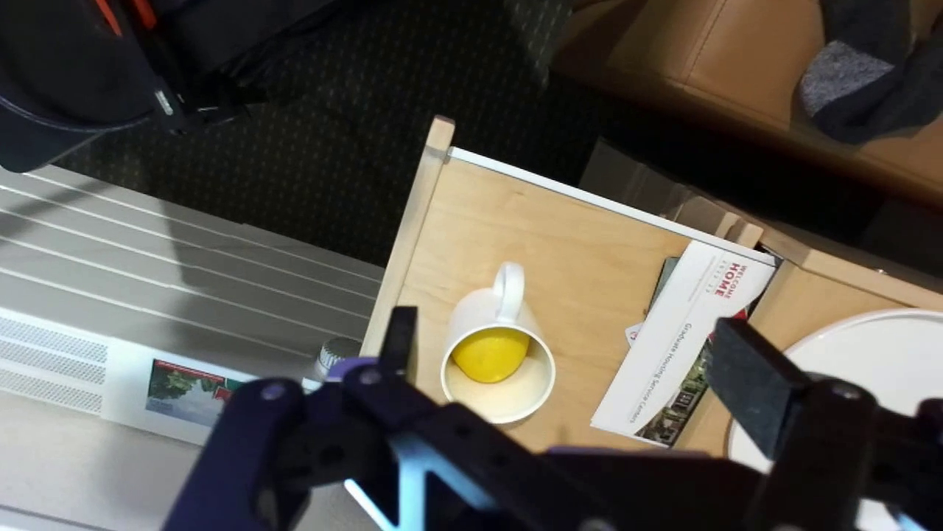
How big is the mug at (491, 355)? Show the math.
Real size ≈ 12.3 cm
Edge pixels: (471, 292), (513, 421)
Size in pixels = sqrt((513 - 471)^2 + (421 - 292)^2) = 136 px
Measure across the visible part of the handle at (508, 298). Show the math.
Real size ≈ 5.1 cm
Edge pixels: (508, 262), (508, 322)
Size in pixels = 322 - 262 = 60 px
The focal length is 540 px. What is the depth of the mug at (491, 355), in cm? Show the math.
Depth = focal length * real size / size in pixels = 540 * 12.3 / 136 = 48.8 cm
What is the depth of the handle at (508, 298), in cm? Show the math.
Depth = focal length * real size / size in pixels = 540 * 5.1 / 60 = 45.9 cm
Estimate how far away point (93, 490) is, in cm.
60.5
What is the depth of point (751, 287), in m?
0.52
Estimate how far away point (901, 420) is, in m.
0.11
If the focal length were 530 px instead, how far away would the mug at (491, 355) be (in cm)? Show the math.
Depth = focal length * real size / size in pixels = 530 * 12.3 / 136 = 47.9 cm
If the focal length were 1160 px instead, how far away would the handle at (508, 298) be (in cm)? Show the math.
Depth = focal length * real size / size in pixels = 1160 * 5.1 / 60 = 98.6 cm
